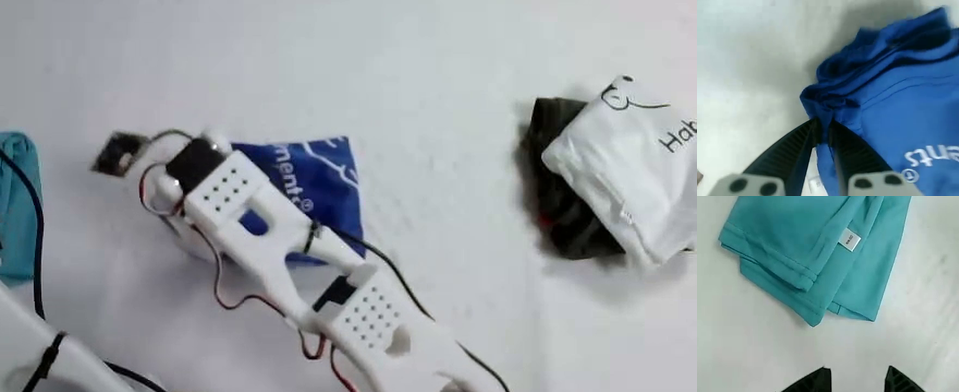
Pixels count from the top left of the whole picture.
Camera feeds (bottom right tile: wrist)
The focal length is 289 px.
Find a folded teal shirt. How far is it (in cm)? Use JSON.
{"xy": [819, 240], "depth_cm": 24.2}
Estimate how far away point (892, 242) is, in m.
0.249
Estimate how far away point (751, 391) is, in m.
0.284
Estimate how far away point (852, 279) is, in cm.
24.8
